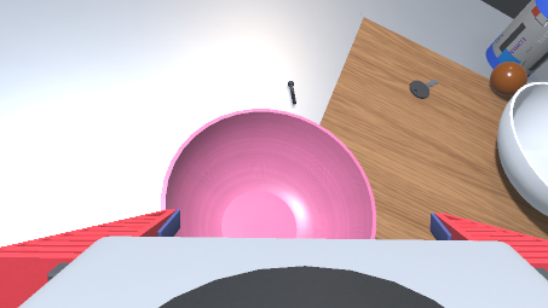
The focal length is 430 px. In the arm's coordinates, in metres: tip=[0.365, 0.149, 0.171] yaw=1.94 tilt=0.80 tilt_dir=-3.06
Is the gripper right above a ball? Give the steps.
Ball: pixel (508, 77)
Where the gripper would land if it went straight down: (239, 304)
Error right in the image ≈ 0.296 m
Error up in the image ≈ 0.280 m
Image right, in the arm's axes = (cos(yaw), sin(yaw)) = (cos(1.94), sin(1.94)) = (-0.361, 0.933)
Image up, in the arm's axes = (-sin(yaw), cos(yaw)) = (-0.933, -0.361)
Move = error right * image right + error up * image up = 0.296 * (-0.361, 0.933) + 0.280 * (-0.933, -0.361) = (-0.368, 0.175) m
New position = tip + move = (0.365, 0.149) + (-0.368, 0.175) = (-0.003, 0.324) m
Length of the move = sqrt((-0.368)^2 + 0.175^2) = 0.407 m
Lined up (within 0.02 m)? 0.407 >= 0.02, so no
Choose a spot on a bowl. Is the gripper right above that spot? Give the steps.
Bowl: pixel (268, 180)
Where the gripper would land if it went straight down: (239, 304)
Error right in the image ≈ 0.020 m
Error up in the image ≈ 0.111 m
Image right, in the arm's axes = (cos(yaw), sin(yaw)) = (cos(1.94), sin(1.94)) = (-0.361, 0.933)
Image up, in the arm's axes = (-sin(yaw), cos(yaw)) = (-0.933, -0.361)
Move = error right * image right + error up * image up = 0.020 * (-0.361, 0.933) + 0.111 * (-0.933, -0.361) = (-0.111, -0.021) m
New position = tip + move = (0.365, 0.149) + (-0.111, -0.021) = (0.254, 0.128) m
Length of the move = sqrt((-0.111)^2 + (-0.021)^2) = 0.113 m
Lined up (within 0.02 m)? 0.113 >= 0.02, so no
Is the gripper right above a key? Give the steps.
Key: pixel (421, 88)
Where the gripper would land if it went straight down: (239, 304)
Error right in the image ≈ 0.193 m
Error up in the image ≈ 0.261 m
Image right, in the arm's axes = (cos(yaw), sin(yaw)) = (cos(1.94), sin(1.94)) = (-0.361, 0.933)
Image up, in the arm's axes = (-sin(yaw), cos(yaw)) = (-0.933, -0.361)
Move = error right * image right + error up * image up = 0.193 * (-0.361, 0.933) + 0.261 * (-0.933, -0.361) = (-0.313, 0.086) m
New position = tip + move = (0.365, 0.149) + (-0.313, 0.086) = (0.052, 0.235) m
Length of the move = sqrt((-0.313)^2 + 0.086^2) = 0.325 m
Lined up (within 0.02 m)? 0.325 >= 0.02, so no
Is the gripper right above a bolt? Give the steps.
Bolt: pixel (292, 91)
Where the gripper would land if it went straight down: (239, 304)
Error right in the image ≈ 0.038 m
Error up in the image ≈ 0.216 m
Image right, in the arm's axes = (cos(yaw), sin(yaw)) = (cos(1.94), sin(1.94)) = (-0.361, 0.933)
Image up, in the arm's axes = (-sin(yaw), cos(yaw)) = (-0.933, -0.361)
Move = error right * image right + error up * image up = 0.038 * (-0.361, 0.933) + 0.216 * (-0.933, -0.361) = (-0.215, -0.043) m
New position = tip + move = (0.365, 0.149) + (-0.215, -0.043) = (0.150, 0.106) m
Length of the move = sqrt((-0.215)^2 + (-0.043)^2) = 0.219 m
Lined up (within 0.02 m)? 0.219 >= 0.02, so no
